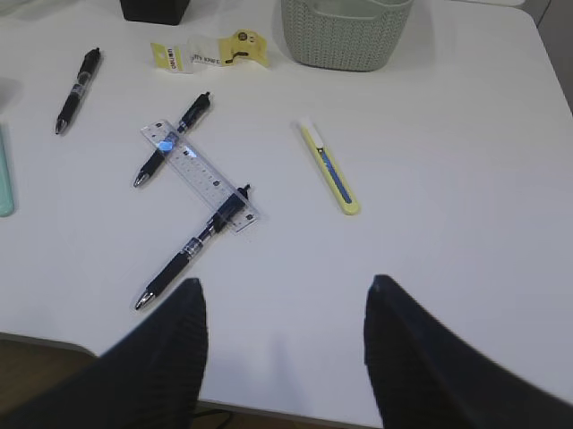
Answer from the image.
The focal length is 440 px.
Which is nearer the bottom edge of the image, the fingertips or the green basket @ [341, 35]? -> The fingertips.
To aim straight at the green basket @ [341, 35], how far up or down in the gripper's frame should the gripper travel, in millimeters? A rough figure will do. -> Up by 35 millimeters.
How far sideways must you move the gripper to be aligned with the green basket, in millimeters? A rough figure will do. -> Right by 72 millimeters.
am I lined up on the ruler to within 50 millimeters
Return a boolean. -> False
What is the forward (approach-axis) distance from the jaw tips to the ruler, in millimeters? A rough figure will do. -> 283 millimeters.
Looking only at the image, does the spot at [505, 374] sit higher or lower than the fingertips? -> Lower.
